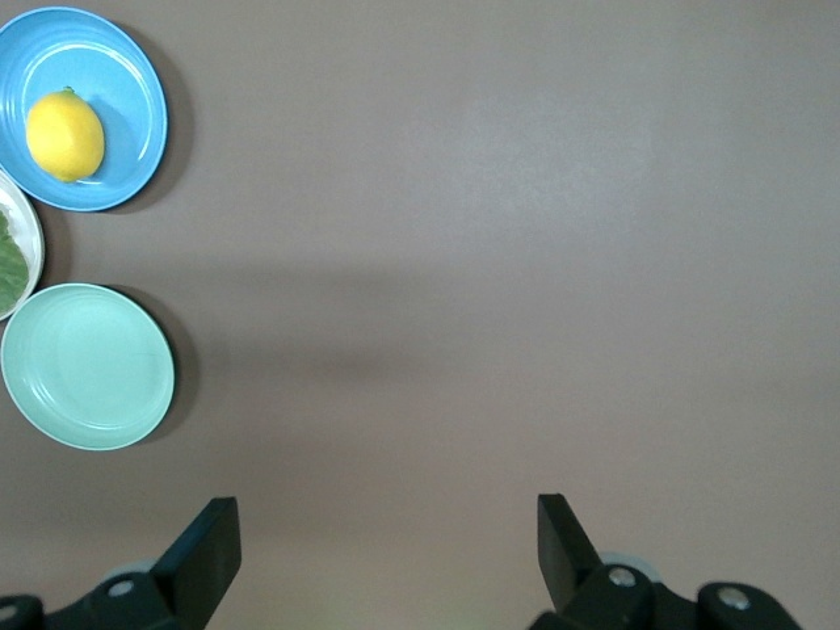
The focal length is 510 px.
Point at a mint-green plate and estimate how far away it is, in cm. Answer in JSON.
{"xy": [85, 357], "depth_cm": 59.2}
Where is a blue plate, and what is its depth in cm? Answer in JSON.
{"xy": [54, 46], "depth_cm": 52.2}
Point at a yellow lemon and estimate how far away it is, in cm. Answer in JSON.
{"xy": [66, 137], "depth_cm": 49.1}
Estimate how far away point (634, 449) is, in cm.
59.6
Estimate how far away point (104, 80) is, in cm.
52.9
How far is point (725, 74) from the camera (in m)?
0.512
